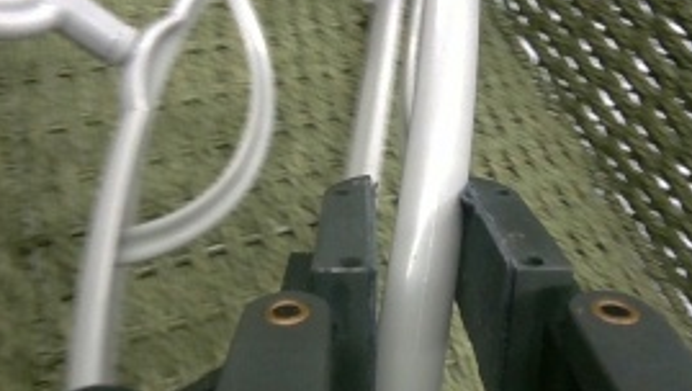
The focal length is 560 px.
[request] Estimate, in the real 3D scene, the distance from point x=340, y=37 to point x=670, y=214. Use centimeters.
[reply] About 17.4 cm apart.
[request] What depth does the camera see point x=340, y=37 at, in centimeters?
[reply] I'd estimate 28.0 cm.
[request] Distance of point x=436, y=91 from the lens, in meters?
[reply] It's about 0.110 m away.
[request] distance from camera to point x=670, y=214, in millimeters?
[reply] Roughly 237 mm.
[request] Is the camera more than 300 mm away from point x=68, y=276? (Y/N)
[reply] N.
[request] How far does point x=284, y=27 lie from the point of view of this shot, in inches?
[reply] About 10.9 in.
